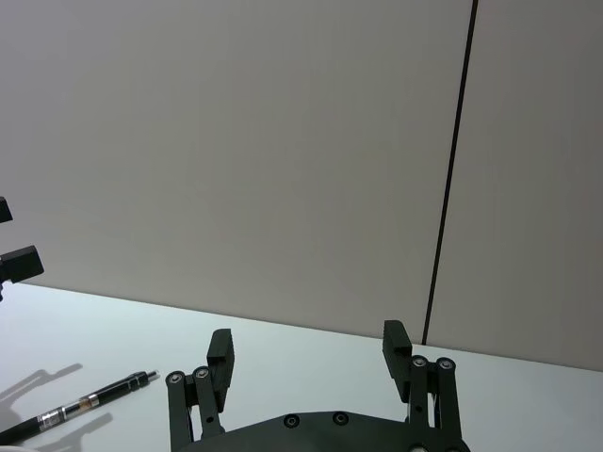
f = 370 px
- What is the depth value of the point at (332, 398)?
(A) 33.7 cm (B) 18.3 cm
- A
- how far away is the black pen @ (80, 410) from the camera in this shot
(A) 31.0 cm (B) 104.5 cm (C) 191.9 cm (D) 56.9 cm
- A
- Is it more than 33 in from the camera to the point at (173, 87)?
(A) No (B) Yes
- A
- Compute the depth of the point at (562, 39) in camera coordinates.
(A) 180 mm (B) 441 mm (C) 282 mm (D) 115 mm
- C
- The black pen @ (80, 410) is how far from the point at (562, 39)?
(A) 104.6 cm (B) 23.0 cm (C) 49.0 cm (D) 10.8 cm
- C
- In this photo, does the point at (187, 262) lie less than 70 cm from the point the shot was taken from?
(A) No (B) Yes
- B
